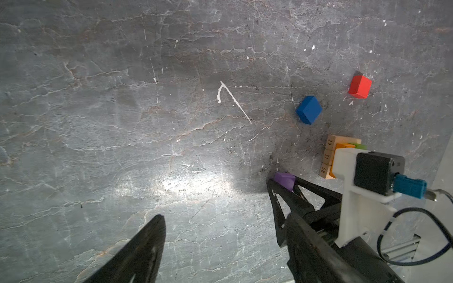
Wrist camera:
**Can you confirm whether the red wooden cube at (360, 86) is wider than 20 millimeters?**
Yes

**Taking the red wooden cube at (360, 86) as the starting point, is the partly built tower up or down in the frame?**
down

**Would the blue wooden cube at (308, 109) turn out too wide for fingers spreading to 21 millimeters?**
Yes

**Horizontally speaking, does the red wooden cube at (360, 86) need to move left or right to be in the middle of the image?**
left

**Tell me whether the partly built tower needs to go down or up in the image to reach the blue wooden cube at (308, 109).**
up

